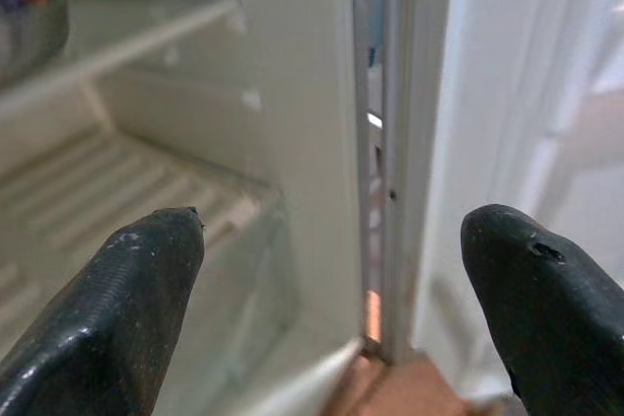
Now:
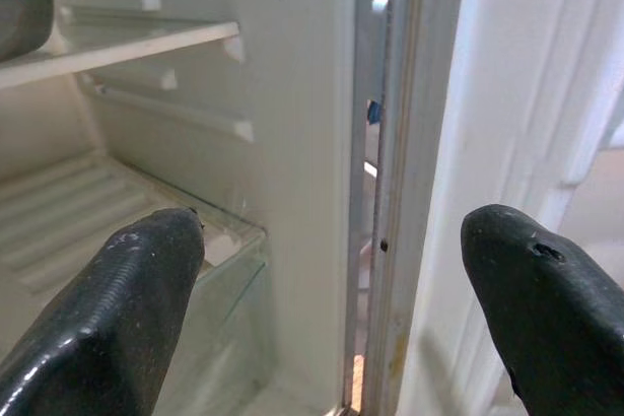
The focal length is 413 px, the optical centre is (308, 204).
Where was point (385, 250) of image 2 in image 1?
[393, 199]
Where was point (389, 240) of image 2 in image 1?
[397, 191]
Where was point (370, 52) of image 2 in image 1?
[370, 17]
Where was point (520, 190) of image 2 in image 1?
[515, 139]
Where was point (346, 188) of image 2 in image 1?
[354, 145]
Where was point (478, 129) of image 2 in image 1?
[475, 85]
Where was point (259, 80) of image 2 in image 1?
[263, 50]
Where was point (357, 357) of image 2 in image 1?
[373, 295]
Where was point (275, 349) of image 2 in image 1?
[296, 295]
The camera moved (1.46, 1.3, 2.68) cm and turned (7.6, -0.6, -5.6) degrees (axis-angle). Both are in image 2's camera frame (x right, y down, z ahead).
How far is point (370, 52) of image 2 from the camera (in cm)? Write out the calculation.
Same point in image 1: (370, 17)
Lens distortion: small
With the camera's turn undone = (370, 17) rotated by (-7.6, 0.6, 5.6) degrees = (386, 86)
Parallax in y = 86 - 52 = 34 px
Pixels from centre = 86 - 204 = -118 px
Depth = (focal length * move down - pixels from centre * move ahead) / parallax = (413 * 1.3 - (-118) * 2.68) / 34 = (536.9 - (-316.24)) / 34 = 853.14 / 34 = 25.1 cm
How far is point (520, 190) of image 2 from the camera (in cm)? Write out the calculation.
Same point in image 1: (515, 139)
Lens distortion: small
With the camera's turn undone = (515, 139) rotated by (-7.6, 0.6, 5.6) degrees = (521, 215)
Parallax in y = 215 - 190 = 25 px
Pixels from centre = 215 - 204 = 11 px
Depth = (focal length * move down - pixels from centre * move ahead) / parallax = (413 * 1.3 - 11 * 2.68) / 25 = (536.9 - 29.48) / 25 = 507.42 / 25 = 20.3 cm
